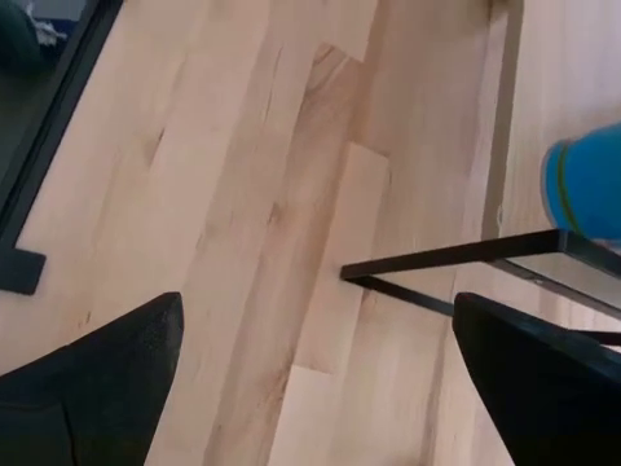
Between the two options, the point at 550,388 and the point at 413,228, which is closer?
the point at 550,388

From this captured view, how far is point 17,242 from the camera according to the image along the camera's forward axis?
9.41 inches

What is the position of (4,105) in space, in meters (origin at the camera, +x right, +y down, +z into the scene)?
(-0.205, -0.085, 0.268)

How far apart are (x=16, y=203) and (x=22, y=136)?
0.163 feet

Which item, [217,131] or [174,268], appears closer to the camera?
[174,268]

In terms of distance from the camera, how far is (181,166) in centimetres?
29.2

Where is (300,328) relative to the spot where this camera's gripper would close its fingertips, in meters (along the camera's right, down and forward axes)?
(-0.012, 0.052, 0.204)

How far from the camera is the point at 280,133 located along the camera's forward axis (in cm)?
33.2

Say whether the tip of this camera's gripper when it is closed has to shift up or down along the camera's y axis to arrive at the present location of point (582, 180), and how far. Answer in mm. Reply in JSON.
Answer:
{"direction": "up", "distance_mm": 45}

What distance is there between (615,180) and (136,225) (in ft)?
0.87

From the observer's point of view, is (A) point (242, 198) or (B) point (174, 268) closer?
(B) point (174, 268)

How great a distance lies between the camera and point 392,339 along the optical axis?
349 mm

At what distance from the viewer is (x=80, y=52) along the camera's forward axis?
0.27 meters

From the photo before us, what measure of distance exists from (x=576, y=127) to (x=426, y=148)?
0.15 m

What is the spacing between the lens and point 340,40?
1.230ft

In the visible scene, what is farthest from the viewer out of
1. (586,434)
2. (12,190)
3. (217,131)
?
(217,131)

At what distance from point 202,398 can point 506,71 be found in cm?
27.2

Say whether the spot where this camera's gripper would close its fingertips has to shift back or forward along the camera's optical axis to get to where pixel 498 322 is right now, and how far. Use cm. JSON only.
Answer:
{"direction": "back", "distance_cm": 1.8}

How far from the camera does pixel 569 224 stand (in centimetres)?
22.3

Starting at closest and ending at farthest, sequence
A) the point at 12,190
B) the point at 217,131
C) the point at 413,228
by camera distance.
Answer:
the point at 12,190 < the point at 217,131 < the point at 413,228

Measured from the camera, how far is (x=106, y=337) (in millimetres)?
76

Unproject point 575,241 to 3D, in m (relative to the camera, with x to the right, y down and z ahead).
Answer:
(0.110, 0.004, 0.182)

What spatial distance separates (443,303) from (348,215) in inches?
4.68

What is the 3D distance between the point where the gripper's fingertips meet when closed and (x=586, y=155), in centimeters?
17.9

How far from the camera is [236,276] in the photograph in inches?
11.72

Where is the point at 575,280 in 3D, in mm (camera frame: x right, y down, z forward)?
(127, 23, 209)

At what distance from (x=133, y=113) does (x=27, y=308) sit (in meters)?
0.14
